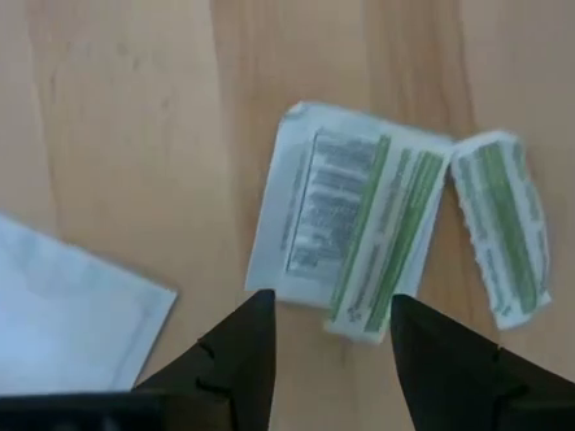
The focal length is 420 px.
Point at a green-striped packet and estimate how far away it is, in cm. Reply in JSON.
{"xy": [383, 239], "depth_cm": 12.4}
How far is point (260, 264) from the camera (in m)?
0.118
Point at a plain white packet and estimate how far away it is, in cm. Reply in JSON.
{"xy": [12, 305], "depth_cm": 10.6}
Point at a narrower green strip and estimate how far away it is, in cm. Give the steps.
Pixel: (502, 227)
Edges: (479, 133), (533, 314)
Span in pixels = √((533 - 479)² + (314 - 133)²) = 189 px
Actual span ≈ 6.1 cm
Depth = focal length · actual span / span in pixels = 420 · 6.1 / 189 = 13.6 cm
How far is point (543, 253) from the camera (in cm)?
13.5
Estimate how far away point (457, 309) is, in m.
0.130
